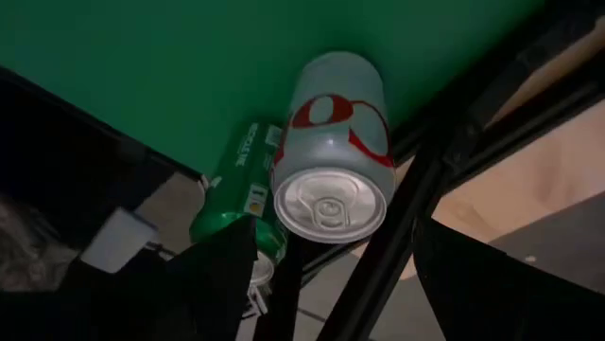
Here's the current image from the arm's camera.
depth of the can at pixel (333,171) ... 143 mm
